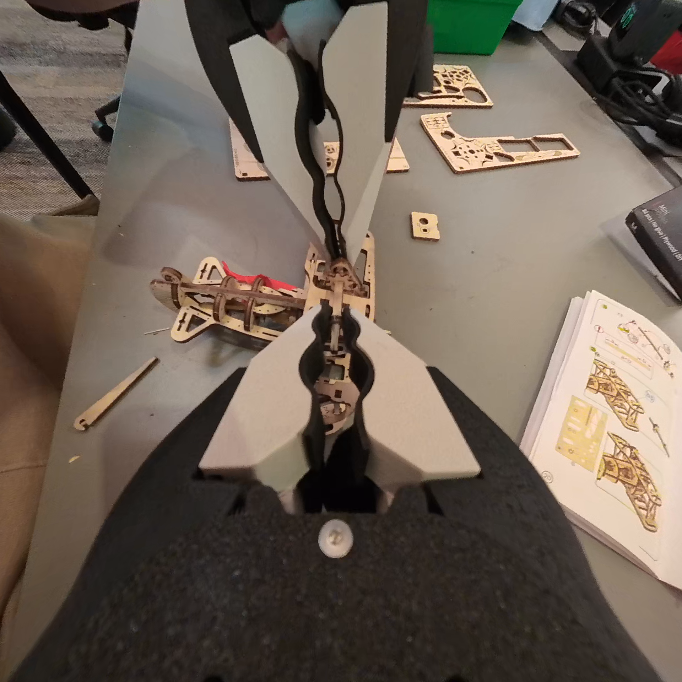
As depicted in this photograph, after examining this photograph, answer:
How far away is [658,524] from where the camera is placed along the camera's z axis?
164mm

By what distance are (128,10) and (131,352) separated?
116.8 cm

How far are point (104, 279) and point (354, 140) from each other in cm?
19.3

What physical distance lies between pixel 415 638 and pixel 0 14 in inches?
112.98

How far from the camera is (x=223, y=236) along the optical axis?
0.748 feet

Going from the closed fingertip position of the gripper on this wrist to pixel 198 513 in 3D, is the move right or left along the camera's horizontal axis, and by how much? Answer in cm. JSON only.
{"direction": "left", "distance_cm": 2.8}

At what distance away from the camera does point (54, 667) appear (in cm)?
4.0

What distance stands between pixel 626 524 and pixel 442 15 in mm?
551

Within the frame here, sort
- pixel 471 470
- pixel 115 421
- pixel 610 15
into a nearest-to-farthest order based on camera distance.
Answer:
pixel 471 470 → pixel 115 421 → pixel 610 15

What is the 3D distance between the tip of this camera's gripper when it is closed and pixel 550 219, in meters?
0.26

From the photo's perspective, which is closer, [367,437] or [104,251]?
[367,437]

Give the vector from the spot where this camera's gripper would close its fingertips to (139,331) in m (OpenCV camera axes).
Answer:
(-0.132, 0.009, 0.036)

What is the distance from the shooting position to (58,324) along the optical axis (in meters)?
0.20

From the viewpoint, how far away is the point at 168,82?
0.30 metres

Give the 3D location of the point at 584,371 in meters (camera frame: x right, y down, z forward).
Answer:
(0.165, 0.021, 0.194)

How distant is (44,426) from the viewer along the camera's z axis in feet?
0.56

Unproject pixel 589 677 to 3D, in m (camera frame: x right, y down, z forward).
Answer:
(0.032, 0.043, 0.036)

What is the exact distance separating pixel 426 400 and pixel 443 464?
2.0 cm

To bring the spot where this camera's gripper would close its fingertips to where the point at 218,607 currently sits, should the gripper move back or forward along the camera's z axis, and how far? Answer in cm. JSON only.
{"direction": "back", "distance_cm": 11.0}

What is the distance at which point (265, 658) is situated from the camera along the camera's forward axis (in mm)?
38

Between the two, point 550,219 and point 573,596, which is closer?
point 573,596

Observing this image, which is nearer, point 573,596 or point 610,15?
point 573,596

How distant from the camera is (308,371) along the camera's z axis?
0.327 ft

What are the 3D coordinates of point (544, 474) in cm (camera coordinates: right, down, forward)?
(11.7, 7.7, 16.5)

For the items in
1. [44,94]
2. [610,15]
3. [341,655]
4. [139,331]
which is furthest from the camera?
[44,94]

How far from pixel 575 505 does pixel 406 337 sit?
13.4 cm

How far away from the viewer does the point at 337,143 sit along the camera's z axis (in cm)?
28.9
